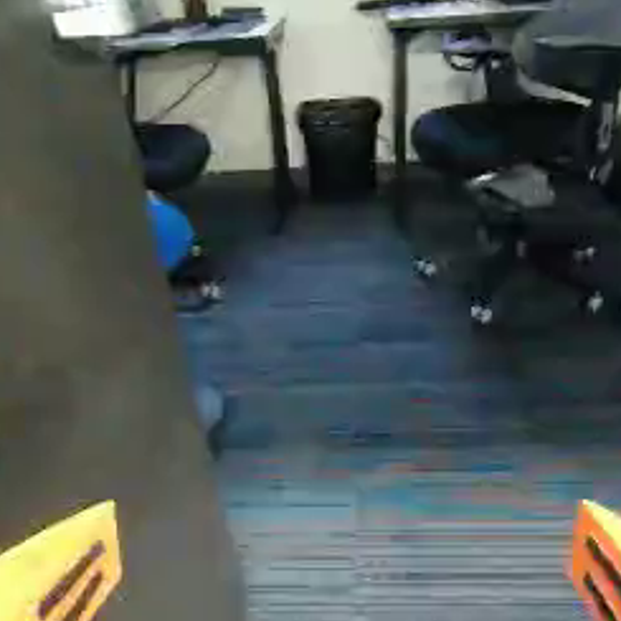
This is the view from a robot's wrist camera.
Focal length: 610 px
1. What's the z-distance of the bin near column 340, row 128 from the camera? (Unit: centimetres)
~264.5 centimetres
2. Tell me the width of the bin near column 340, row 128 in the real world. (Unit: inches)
~12.1 inches
